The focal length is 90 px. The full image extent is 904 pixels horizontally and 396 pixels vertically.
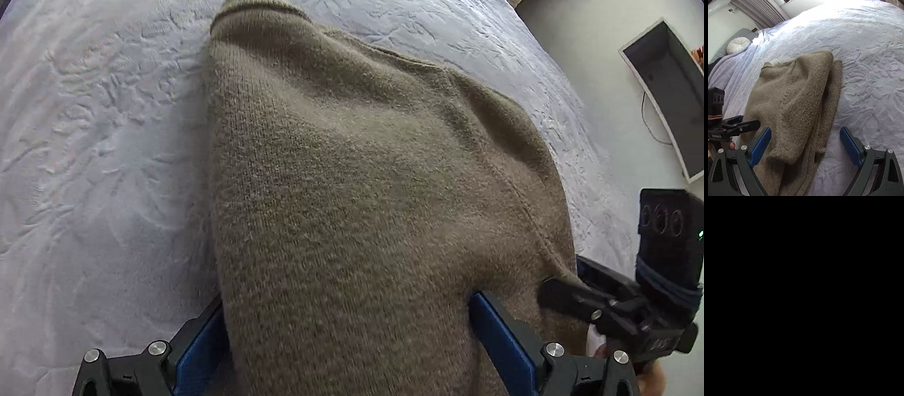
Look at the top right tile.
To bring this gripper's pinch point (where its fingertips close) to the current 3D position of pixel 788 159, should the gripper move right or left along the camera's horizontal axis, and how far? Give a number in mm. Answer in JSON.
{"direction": "left", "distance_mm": 19}

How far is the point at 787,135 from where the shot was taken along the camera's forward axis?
97 mm

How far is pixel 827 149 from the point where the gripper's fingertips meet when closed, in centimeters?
4.3

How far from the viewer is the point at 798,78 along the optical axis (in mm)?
158

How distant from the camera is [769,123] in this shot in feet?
0.454

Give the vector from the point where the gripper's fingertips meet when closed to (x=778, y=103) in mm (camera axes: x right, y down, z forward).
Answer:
(-45, -36, 21)

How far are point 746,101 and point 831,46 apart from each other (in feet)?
1.091

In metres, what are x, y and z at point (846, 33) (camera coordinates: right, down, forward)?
(0.103, -0.164, 0.175)

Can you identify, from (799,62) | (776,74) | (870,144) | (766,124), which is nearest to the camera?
(870,144)

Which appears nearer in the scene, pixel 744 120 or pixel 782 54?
pixel 744 120

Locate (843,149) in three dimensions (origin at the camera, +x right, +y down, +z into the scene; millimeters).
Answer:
(45, 60, 91)

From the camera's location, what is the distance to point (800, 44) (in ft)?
0.901

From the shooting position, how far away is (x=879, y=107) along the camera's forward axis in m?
0.087

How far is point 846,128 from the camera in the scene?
0.096 meters

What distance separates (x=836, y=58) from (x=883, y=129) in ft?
0.474

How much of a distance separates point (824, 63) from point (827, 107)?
0.204ft

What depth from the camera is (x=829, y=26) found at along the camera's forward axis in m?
0.244

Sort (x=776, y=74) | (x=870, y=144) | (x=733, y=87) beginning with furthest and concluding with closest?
(x=733, y=87) → (x=776, y=74) → (x=870, y=144)

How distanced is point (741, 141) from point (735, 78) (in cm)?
67.8

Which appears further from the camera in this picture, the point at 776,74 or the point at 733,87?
the point at 733,87

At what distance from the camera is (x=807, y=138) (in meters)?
0.104

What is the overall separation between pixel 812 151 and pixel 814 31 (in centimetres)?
35.4

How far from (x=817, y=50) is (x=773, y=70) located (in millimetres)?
122

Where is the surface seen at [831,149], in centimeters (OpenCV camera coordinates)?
(3.2, 6.3, 9.8)

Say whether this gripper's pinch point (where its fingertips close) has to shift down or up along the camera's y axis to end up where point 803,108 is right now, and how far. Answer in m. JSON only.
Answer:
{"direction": "up", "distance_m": 0.031}
